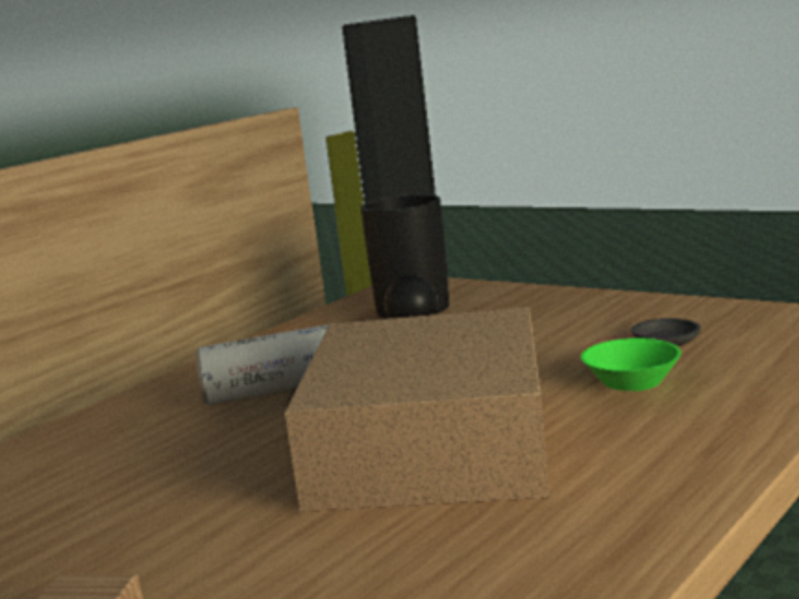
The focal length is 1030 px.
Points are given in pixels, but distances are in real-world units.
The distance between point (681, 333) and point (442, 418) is 0.373 meters.
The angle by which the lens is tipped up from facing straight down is 75 degrees.
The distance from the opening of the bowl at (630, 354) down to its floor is 0.022 meters.
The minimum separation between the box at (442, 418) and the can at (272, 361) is 0.040 meters.
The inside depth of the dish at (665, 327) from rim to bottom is 0.010 meters.
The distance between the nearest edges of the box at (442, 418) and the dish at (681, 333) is 0.128 meters.
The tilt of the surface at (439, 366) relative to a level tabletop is 0 degrees.
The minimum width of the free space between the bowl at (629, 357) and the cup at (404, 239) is 0.263 meters.
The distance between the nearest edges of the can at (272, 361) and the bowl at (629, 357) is 0.208 meters.
